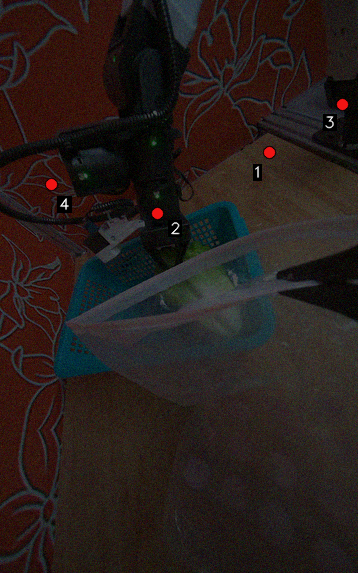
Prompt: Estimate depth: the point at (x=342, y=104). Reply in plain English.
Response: The camera is 37.7 cm from the point at (x=342, y=104).

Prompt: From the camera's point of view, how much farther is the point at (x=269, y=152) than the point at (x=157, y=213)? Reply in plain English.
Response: The point at (x=269, y=152) sits 24.7 cm further back.

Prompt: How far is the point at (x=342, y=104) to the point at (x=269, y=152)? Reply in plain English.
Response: They're about 16.5 cm apart.

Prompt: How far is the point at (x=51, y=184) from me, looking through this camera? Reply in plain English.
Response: 61.5 cm from the camera.

